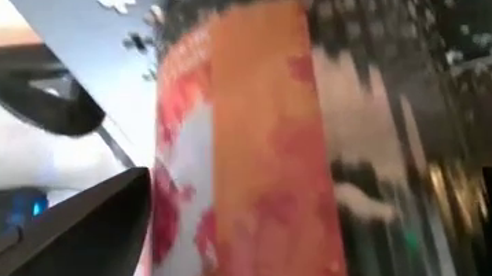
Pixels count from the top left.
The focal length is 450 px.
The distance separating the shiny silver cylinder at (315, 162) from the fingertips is 39mm.
